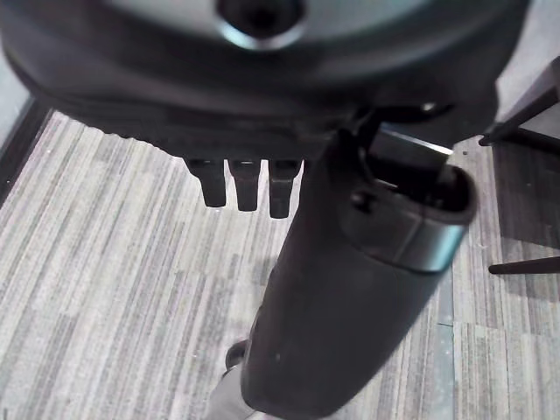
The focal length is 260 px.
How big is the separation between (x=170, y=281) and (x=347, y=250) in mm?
610

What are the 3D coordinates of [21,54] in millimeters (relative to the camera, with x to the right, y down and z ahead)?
(-47, -30, 47)

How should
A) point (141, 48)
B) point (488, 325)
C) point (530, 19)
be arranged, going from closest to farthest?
point (141, 48) < point (530, 19) < point (488, 325)

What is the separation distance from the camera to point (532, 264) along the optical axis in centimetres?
60.3

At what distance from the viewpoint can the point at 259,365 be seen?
0.08 m

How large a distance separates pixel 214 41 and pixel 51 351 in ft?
2.39

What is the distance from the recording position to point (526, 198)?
76.1 cm

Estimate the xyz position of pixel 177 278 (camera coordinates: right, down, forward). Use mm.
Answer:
(-231, 138, 592)

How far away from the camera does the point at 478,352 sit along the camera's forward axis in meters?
0.62

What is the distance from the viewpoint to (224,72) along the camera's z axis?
0.147 feet

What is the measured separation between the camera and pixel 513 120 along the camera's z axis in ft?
2.46

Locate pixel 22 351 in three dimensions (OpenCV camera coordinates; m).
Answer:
(-0.520, 0.271, 0.520)

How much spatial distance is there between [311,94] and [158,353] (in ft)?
2.09

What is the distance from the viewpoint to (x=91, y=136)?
664mm

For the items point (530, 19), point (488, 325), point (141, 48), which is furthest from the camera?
point (488, 325)

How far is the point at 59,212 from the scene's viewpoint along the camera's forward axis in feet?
1.99

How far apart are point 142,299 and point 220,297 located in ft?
0.55

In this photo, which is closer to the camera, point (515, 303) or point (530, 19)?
point (530, 19)

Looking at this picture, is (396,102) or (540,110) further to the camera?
(540,110)

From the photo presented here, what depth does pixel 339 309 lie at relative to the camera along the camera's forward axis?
58 mm

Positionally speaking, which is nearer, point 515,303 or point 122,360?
point 122,360

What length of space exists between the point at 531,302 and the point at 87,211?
1.13m

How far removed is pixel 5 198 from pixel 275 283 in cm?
82.5
